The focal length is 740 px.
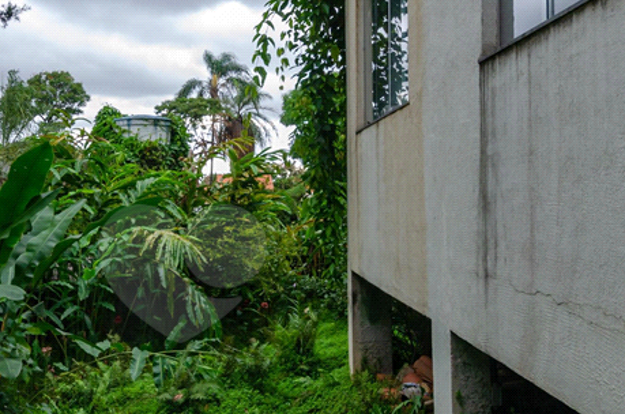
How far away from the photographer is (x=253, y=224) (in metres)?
8.78

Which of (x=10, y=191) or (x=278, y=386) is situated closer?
(x=10, y=191)

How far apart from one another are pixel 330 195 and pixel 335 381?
2226 millimetres

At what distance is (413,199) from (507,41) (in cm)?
145

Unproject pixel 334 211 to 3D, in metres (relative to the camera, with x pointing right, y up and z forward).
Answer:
(0.21, -0.06, 8.14)

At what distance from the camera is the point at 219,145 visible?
9.47 m

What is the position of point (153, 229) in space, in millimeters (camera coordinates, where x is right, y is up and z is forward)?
(-1670, -231, 7593)

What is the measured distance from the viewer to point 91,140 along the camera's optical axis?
30.6 feet

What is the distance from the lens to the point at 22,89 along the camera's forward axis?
23725 mm

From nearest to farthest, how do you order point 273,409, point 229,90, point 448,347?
point 448,347 → point 273,409 → point 229,90

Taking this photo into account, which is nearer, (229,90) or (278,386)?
(278,386)

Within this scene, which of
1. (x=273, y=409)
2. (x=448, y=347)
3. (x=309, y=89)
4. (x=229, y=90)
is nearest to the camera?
(x=448, y=347)

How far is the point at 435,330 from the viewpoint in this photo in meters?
4.46

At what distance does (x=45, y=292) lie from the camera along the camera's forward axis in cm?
672

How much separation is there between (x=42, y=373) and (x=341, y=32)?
4810 mm

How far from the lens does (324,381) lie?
6597 millimetres

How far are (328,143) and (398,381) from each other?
279 centimetres

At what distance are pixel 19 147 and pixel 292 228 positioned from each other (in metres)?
3.59

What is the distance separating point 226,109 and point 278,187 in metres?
22.4

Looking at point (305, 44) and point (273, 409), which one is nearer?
point (273, 409)

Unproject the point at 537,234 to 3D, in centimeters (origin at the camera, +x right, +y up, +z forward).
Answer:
(85, -12, 308)

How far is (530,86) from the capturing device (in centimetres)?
316

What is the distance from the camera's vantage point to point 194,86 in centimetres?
3571
